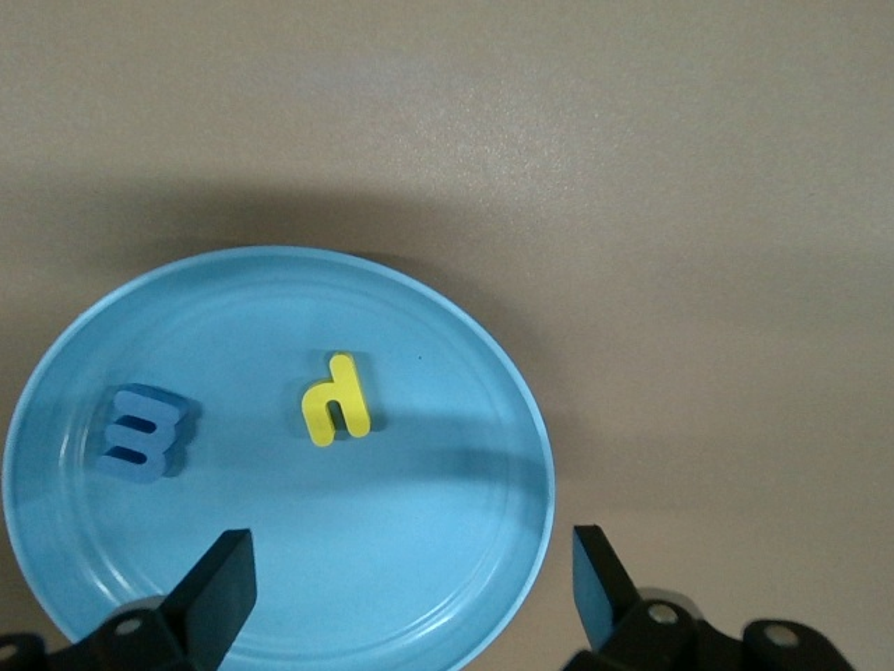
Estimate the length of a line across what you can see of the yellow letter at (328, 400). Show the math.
True span ≈ 2.3 cm
Endpoints: (302, 408), (362, 391)
Span in the image = √((362 − 302)² + (408 − 391)²) = 62 px
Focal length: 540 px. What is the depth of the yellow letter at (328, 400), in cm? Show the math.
Depth = focal length × true span / span in the image = 540 × 2.3 / 62 = 20.0 cm
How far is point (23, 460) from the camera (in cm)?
18.6
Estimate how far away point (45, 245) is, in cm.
19.0
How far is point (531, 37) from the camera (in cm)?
18.7
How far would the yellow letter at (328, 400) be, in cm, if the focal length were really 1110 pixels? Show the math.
Depth = focal length × true span / span in the image = 1110 × 2.3 / 62 = 41.2 cm
